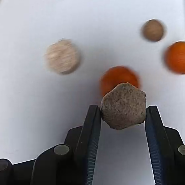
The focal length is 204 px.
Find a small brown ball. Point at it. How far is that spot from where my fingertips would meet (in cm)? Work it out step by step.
Where the fingertips would meet: at (121, 117), depth ~ 13.1 cm
Small brown ball: at (152, 29), depth ~ 19.3 cm
Forward = object depth - fingertip depth = 19.3 - 13.1 = 6.2 cm
Right of the fingertips ~ 3.0 cm
Down from the fingertips ~ -6.8 cm
Straight-line distance = sqrt(forward**2 + right**2 + down**2) = sqrt(6.2**2 + 3.0**2 + (-6.8)**2) = 9.7 cm
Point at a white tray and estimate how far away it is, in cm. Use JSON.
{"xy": [75, 0], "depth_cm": 21.4}
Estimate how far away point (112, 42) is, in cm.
20.1
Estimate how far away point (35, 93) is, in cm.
17.0
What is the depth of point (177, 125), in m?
0.176
